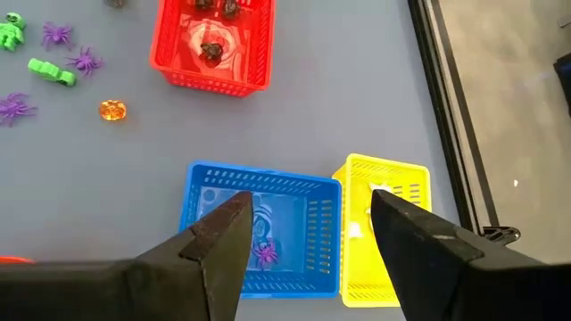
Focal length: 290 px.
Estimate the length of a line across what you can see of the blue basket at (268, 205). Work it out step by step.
Real size ≈ 11.3 cm
Edges: (254, 297), (270, 169)
Size in pixels = sqrt((270 - 254)^2 + (297 - 169)^2) = 129 px
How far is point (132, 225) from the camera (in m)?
0.277
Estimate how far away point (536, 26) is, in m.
2.147
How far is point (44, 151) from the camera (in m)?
0.265
